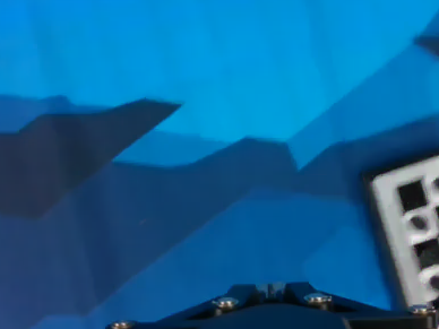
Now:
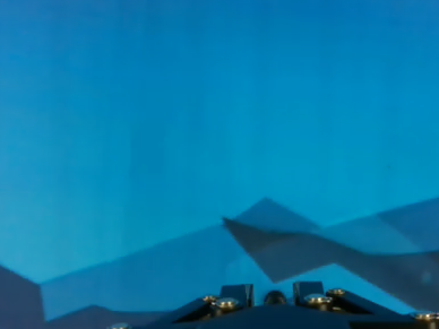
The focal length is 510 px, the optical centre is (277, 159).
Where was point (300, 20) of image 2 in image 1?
out of view
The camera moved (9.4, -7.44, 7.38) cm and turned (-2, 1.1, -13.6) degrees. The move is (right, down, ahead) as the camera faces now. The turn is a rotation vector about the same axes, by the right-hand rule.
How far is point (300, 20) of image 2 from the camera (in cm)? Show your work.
In image 1: out of view, so can't triangulate
Estimated depth ≈ 30.5 cm
